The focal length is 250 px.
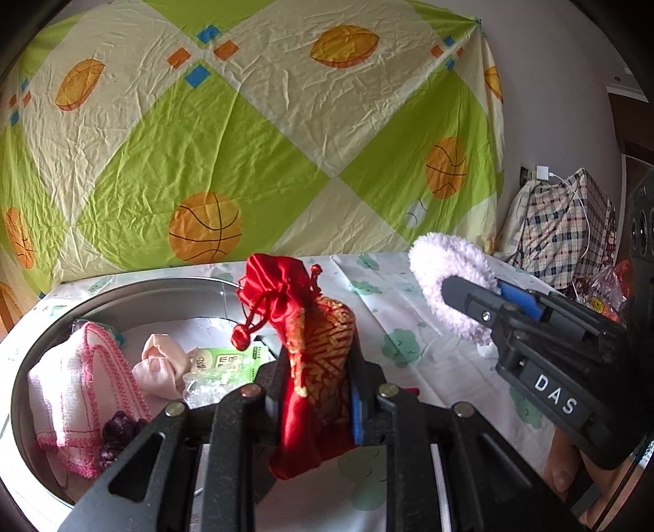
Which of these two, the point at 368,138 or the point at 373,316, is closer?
the point at 373,316

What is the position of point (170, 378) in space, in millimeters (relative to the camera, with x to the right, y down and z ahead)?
(-122, 80, 166)

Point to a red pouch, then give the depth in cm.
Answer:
[310, 348], 8.9 cm

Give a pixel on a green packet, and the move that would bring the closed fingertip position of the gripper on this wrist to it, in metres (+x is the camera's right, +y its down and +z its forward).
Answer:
(222,361), offset (-0.080, 0.033, 0.058)

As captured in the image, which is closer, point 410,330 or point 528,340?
point 528,340

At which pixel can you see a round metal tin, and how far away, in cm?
[122, 295], 23.2 cm

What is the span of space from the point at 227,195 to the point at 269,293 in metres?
0.35

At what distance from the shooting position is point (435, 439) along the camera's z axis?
0.203 ft

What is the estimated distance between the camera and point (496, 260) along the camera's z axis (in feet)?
1.83

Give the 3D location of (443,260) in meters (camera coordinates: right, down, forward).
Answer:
(0.074, -0.012, 0.137)

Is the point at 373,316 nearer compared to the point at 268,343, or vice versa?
the point at 268,343

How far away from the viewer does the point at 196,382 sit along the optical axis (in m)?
0.15

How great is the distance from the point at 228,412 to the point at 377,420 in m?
0.05

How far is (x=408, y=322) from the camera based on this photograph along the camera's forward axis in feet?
1.01

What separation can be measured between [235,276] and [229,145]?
23.6 cm

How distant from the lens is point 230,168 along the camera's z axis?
0.39 metres

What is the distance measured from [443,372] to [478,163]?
0.57m

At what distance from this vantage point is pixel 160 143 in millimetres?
325

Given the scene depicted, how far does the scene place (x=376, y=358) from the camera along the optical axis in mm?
249

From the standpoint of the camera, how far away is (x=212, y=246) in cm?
45.0

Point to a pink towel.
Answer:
[82,388]
